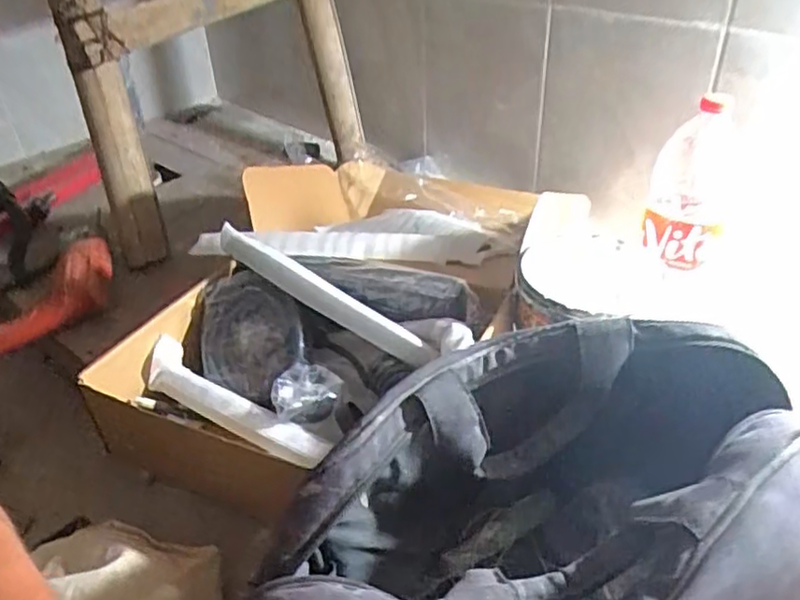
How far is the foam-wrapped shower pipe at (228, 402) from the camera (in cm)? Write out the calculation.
Endpoints: (151, 354), (316, 465)
Physical size ≈ 21.3 cm
Size in pixels = √((316 - 151)² + (465 - 354)²) = 199 px
Focal length ≈ 660 px
Distance from the camera = focal length · physical size / size in pixels = 660 · 21.3 / 199 = 70.6 cm
